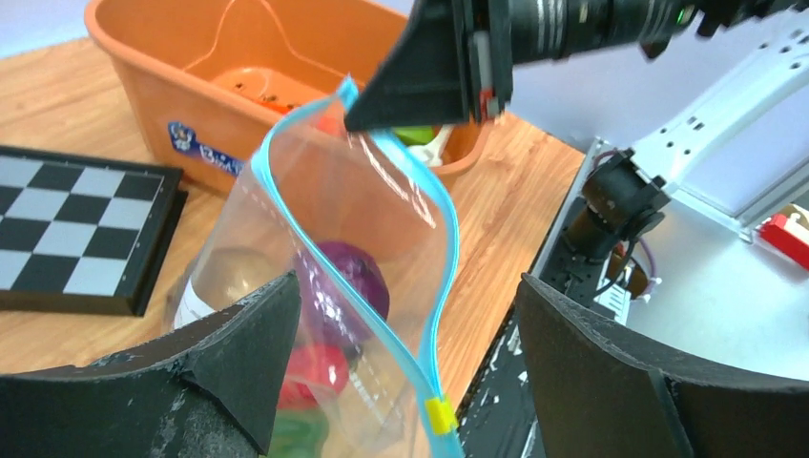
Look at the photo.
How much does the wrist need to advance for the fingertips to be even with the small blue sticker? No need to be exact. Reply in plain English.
Close to 241mm.
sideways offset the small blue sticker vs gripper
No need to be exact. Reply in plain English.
I'd say 222mm to the left.
